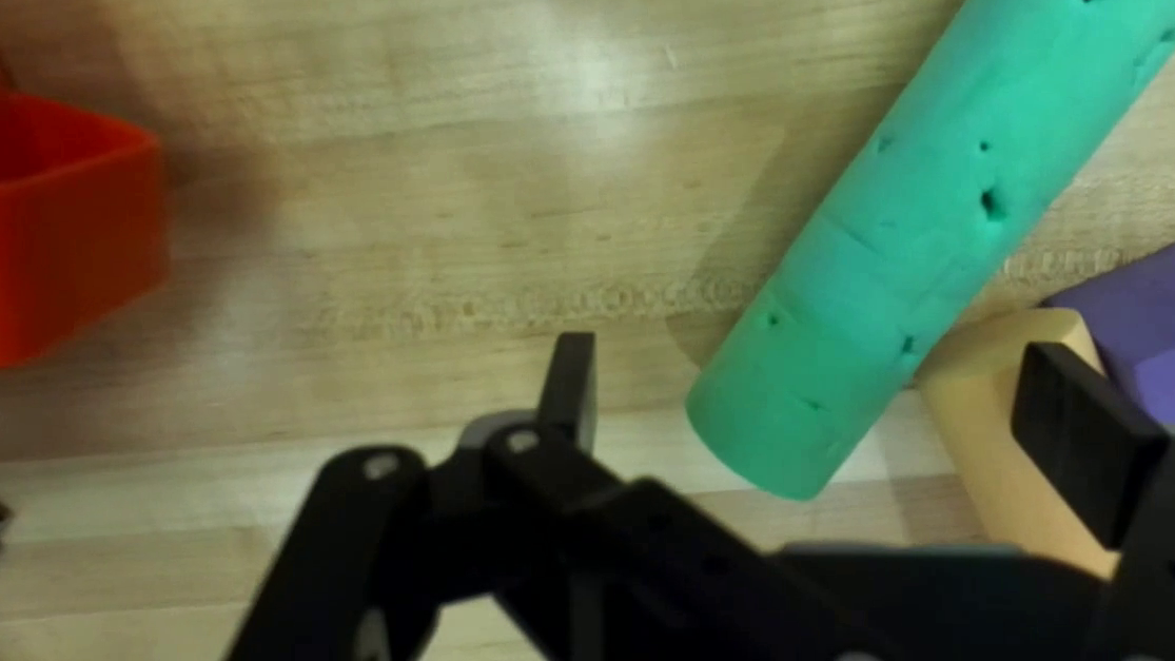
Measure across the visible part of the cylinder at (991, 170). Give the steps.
True size ≈ 3.5 cm
Endpoints: (899, 97), (1043, 212)
Size in the image = sqrt((1043 - 899)^2 + (212 - 97)^2) = 184 px
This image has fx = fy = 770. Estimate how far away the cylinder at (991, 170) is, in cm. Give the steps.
Distance = focal length * true size / size in the image = 770 * 3.5 / 184 = 14.6 cm
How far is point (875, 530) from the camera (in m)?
0.215
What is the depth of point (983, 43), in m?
0.137
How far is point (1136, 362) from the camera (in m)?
0.156
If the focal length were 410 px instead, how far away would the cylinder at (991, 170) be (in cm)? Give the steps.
Distance = focal length * true size / size in the image = 410 * 3.5 / 184 = 7.8 cm
